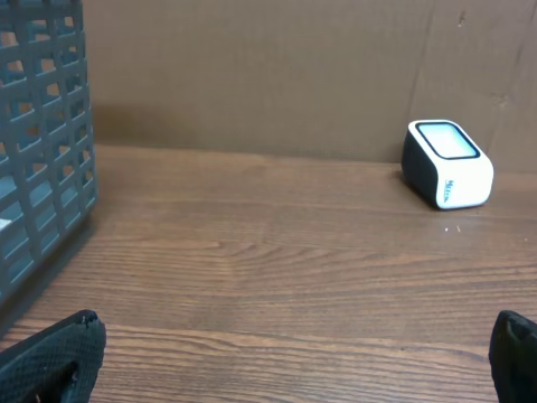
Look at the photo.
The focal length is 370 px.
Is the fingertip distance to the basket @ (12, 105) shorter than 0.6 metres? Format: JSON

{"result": true}

